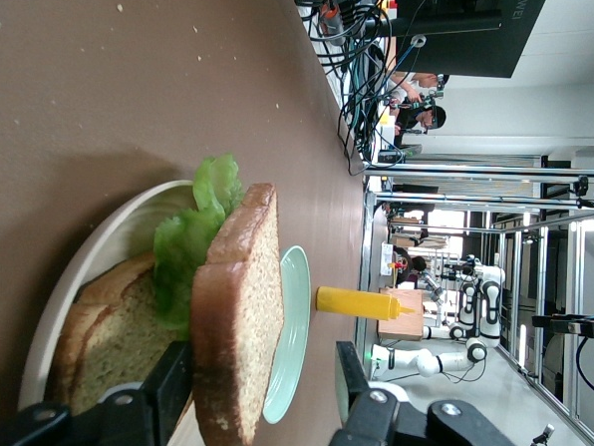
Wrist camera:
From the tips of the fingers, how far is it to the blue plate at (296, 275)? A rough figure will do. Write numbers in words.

thirty-four centimetres

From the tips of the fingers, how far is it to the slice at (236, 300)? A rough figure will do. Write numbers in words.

three centimetres

